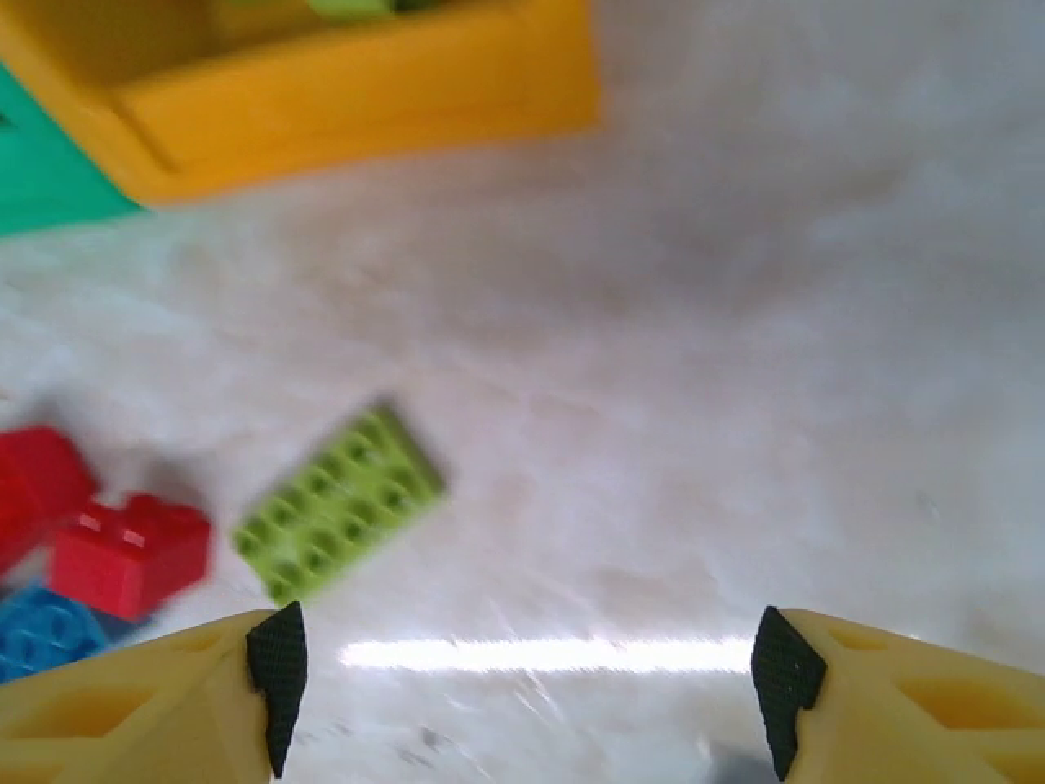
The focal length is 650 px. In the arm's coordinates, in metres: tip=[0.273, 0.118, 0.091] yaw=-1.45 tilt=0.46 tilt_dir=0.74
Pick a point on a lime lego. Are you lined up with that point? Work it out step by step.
Lime lego: at (338, 503)
Where the gripper would land: (609, 504)
Gap right in the picture: about -0.075 m
Gap up in the picture: about -0.001 m
Picture right, in the arm's axes = (cos(yaw), sin(yaw)) = (cos(-1.45), sin(-1.45)) = (0.121, -0.993)
Picture up, in the arm's axes = (-sin(yaw), cos(yaw)) = (0.993, 0.121)
Move = gap right * picture right + gap up * picture up = -0.075 * (0.121, -0.993) + (-0.001) * (0.993, 0.121) = (-0.010, 0.074) m
New position = tip + move = (0.273, 0.118) + (-0.010, 0.074) = (0.263, 0.192) m
Distance to move = sqrt((-0.010)^2 + 0.074^2) = 0.075 m
Lined up (within 0.02 m)? 0.075 >= 0.02, so no
